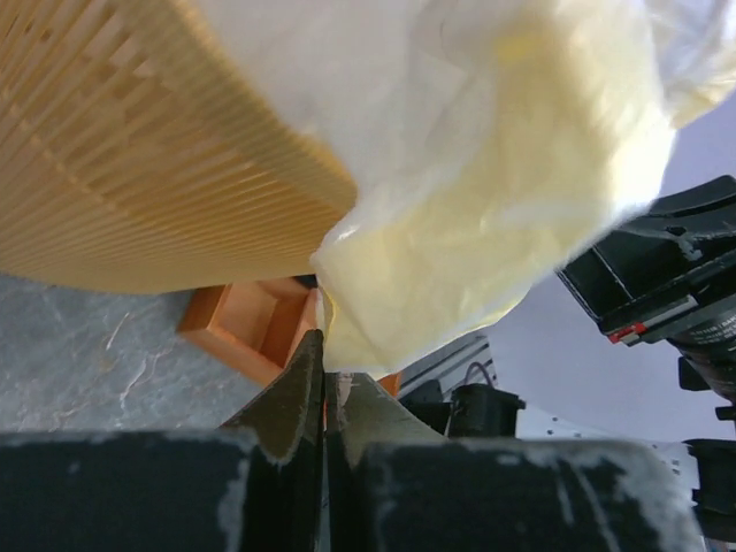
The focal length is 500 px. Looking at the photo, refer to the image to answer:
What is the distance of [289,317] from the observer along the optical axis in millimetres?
486

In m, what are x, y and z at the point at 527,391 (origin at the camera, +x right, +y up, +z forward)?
(0.275, -0.201, 0.885)

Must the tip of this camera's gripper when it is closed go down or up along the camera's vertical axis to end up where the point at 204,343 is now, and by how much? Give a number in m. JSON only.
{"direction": "down", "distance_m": 0.038}

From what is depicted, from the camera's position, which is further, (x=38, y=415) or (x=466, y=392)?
(x=466, y=392)

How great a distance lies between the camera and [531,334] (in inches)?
34.00

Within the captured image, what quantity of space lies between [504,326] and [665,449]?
0.338 meters

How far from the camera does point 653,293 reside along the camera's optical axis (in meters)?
0.290

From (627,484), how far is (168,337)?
1.373 ft

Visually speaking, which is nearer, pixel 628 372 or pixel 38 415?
pixel 38 415

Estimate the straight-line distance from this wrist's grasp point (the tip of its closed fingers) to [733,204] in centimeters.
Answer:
25.8

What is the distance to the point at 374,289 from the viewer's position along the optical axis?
0.110 m

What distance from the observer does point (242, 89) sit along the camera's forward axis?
0.113m

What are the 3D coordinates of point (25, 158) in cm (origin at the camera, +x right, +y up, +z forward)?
(-13.0, 4.5, 17.9)

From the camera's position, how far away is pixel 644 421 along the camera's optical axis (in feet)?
2.576

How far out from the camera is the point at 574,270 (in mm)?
300

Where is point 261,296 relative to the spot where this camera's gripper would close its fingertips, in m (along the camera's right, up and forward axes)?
(-0.092, -0.001, 0.335)

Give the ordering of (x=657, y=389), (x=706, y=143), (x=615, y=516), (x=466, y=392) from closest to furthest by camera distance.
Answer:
(x=615, y=516), (x=466, y=392), (x=706, y=143), (x=657, y=389)

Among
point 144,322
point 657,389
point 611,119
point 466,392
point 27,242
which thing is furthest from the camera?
point 657,389

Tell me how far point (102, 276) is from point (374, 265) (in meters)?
0.258

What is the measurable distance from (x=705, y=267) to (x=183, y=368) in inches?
14.69

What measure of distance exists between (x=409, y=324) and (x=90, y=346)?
1.077 ft

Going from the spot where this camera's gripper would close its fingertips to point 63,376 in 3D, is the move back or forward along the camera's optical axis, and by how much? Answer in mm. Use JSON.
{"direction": "forward", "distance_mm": 187}

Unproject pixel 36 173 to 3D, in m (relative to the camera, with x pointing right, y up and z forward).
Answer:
(-0.129, 0.040, 0.182)

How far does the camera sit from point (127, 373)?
1.222 ft

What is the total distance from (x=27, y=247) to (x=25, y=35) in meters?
0.146

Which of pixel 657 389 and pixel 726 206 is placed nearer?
pixel 726 206

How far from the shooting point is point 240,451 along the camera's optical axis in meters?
0.034
